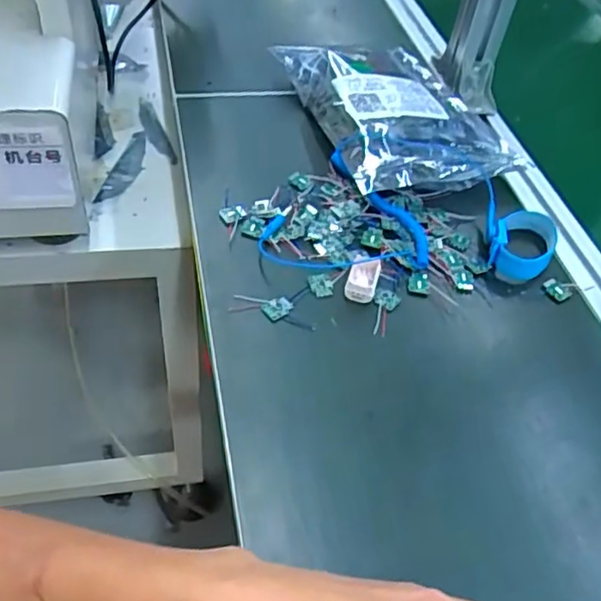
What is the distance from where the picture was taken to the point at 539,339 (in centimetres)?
46.5

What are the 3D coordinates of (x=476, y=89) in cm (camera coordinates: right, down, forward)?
(19.1, -22.9, 67.6)

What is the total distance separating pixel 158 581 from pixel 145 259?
401 millimetres

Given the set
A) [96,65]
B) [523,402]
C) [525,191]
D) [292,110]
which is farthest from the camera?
[96,65]

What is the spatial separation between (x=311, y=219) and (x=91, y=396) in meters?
0.983

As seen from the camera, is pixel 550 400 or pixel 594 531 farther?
pixel 550 400

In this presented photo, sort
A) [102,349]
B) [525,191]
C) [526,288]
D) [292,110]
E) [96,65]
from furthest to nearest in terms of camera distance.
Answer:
1. [102,349]
2. [96,65]
3. [292,110]
4. [525,191]
5. [526,288]

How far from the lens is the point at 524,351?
0.457 metres

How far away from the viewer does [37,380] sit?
4.448ft

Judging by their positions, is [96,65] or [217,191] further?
[96,65]

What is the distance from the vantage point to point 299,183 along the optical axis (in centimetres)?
55.2

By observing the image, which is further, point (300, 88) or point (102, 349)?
point (102, 349)

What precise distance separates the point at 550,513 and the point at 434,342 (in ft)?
0.447

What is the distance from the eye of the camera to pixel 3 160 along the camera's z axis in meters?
0.497

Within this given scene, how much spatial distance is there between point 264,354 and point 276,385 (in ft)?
0.086

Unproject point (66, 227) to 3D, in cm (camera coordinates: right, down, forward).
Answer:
(-21.2, -6.6, 56.3)

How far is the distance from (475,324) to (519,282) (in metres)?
0.064

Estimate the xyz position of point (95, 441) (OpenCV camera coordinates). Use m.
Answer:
(-0.392, 0.270, 1.192)

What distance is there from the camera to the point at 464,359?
448 millimetres

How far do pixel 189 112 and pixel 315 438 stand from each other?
1.250 feet

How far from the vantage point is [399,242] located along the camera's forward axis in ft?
1.667

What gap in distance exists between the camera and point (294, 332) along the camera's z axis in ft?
1.471

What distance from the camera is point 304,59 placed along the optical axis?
63.9 centimetres
